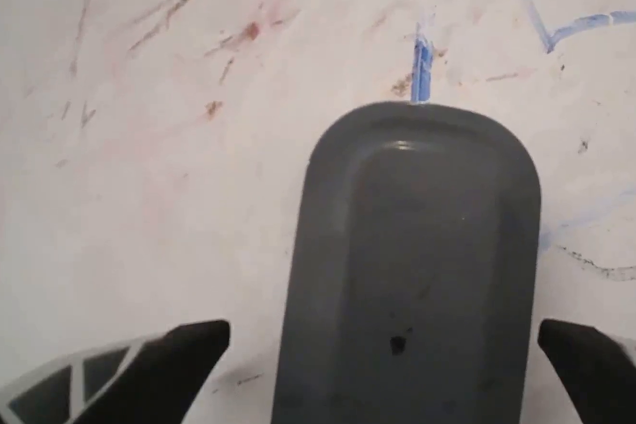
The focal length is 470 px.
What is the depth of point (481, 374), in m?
0.09
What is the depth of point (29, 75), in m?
0.13
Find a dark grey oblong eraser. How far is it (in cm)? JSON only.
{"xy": [398, 394], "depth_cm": 8.8}
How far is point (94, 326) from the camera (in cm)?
12.2
